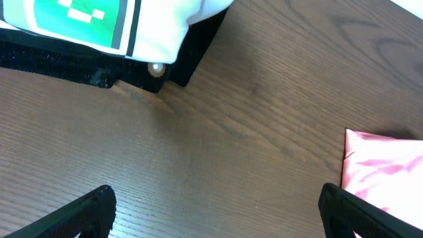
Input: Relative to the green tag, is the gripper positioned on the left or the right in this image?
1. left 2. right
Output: 2. right
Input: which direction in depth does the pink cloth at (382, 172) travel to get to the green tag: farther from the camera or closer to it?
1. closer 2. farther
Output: 1. closer
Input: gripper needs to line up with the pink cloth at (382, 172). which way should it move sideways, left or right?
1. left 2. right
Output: 2. right
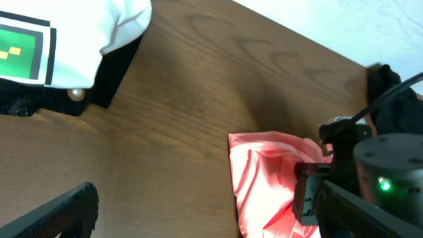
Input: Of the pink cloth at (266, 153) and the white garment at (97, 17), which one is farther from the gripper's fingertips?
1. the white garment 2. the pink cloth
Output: 2. the pink cloth
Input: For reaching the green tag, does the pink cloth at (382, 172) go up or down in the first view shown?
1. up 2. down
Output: 1. up
